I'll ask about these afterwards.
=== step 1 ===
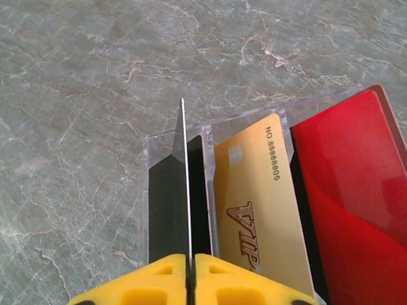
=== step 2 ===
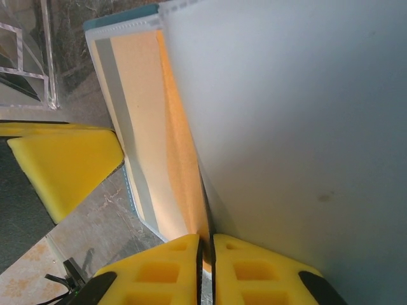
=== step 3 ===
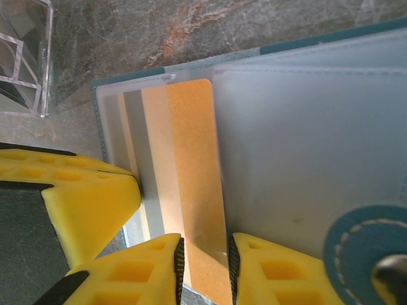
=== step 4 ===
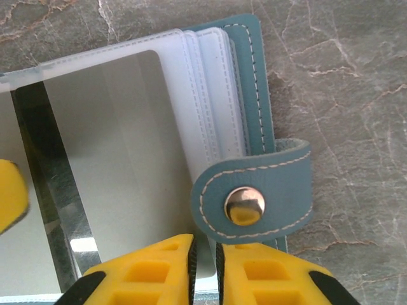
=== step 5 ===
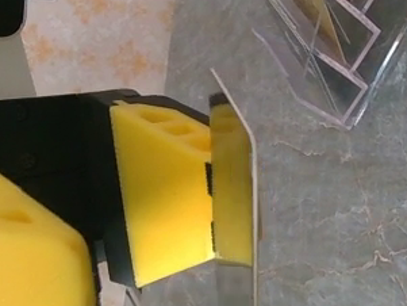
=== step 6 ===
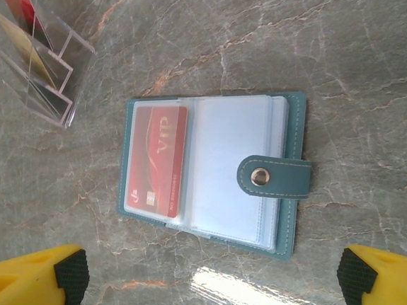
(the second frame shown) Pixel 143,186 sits 4.3 inches from the camera.
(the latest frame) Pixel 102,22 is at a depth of 11.4 inches.
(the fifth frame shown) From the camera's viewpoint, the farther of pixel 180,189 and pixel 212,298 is pixel 212,298.
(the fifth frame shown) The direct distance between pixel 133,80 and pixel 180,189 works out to 23.9 inches.
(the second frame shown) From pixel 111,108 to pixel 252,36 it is 2.8 inches.
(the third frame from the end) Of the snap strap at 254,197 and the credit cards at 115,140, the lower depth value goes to the snap strap.
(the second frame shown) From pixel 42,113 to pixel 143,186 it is 7.8 inches.
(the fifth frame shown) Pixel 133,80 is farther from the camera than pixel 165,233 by 23.0 inches.
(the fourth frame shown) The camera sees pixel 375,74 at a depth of 3.2 inches.
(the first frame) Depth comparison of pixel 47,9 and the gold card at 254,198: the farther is pixel 47,9.
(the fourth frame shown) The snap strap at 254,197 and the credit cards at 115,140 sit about 2.2 inches from each other.
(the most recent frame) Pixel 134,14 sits 10.3 inches from the camera.
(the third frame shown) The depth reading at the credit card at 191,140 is 3.5 inches.
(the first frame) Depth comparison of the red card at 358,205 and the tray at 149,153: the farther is the tray.
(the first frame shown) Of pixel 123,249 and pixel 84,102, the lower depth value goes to pixel 123,249.
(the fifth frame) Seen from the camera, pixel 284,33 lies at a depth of 16.2 inches.
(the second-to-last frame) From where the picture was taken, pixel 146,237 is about 6.3 inches away.
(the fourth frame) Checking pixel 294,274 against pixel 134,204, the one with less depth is pixel 294,274.
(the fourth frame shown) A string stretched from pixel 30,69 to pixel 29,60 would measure 0.5 inches.
